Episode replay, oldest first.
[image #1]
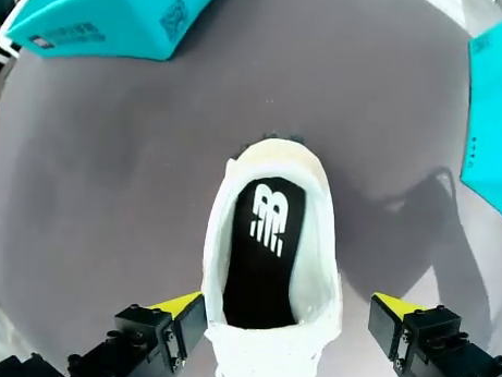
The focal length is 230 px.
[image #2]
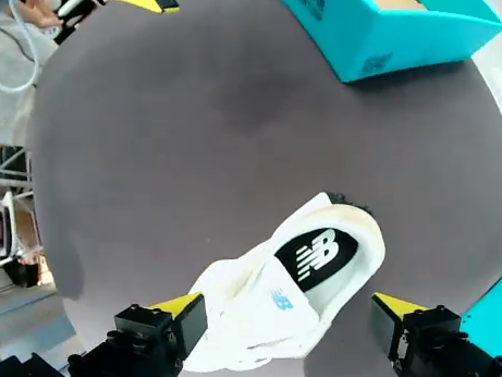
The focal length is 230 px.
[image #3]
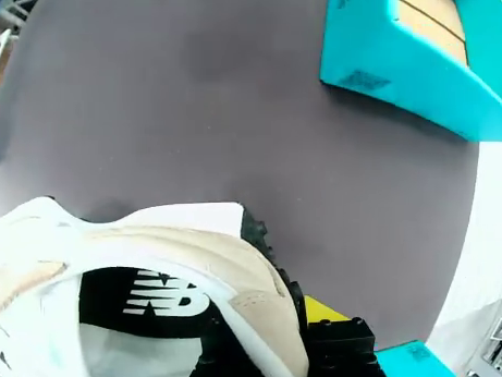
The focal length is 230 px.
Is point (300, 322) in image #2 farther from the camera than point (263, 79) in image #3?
no
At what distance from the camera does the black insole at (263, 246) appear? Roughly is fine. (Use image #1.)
approximately 7 in
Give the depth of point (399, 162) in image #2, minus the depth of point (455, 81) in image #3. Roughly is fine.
5 in
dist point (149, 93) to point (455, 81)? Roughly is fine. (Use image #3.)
approximately 12 in
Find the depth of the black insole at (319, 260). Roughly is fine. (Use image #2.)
approximately 9 in
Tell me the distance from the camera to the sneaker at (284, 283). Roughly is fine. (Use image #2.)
approximately 7 in
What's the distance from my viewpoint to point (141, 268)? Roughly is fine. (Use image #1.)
approximately 9 in
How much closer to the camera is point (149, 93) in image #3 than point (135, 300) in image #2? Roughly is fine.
2 in
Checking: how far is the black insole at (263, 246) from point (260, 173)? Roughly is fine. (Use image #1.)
approximately 3 in
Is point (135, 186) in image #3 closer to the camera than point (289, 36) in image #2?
yes
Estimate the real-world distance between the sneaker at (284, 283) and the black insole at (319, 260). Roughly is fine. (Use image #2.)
approximately 3 in
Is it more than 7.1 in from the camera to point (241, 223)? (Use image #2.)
yes
